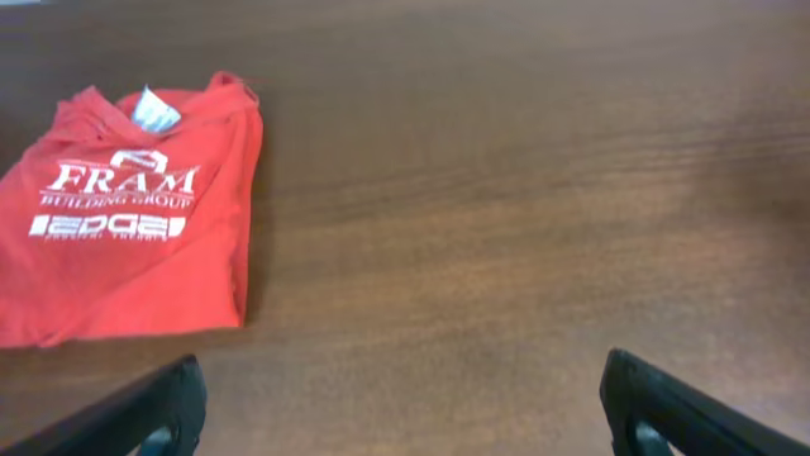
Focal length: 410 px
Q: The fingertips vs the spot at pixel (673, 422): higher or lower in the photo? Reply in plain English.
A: The fingertips are higher in the photo.
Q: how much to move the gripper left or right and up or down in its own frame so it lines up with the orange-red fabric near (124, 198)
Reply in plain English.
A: It's 20.2 cm left and 3.7 cm down in the gripper's frame.
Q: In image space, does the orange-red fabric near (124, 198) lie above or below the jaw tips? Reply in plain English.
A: In the photo, the orange-red fabric near (124, 198) is above the jaw tips.
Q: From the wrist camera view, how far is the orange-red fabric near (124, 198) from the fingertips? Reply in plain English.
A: Around 28.8 cm to the orange-red fabric.
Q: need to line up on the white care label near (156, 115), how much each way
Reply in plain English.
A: Adjust 20.4 cm left and 0.9 cm up.
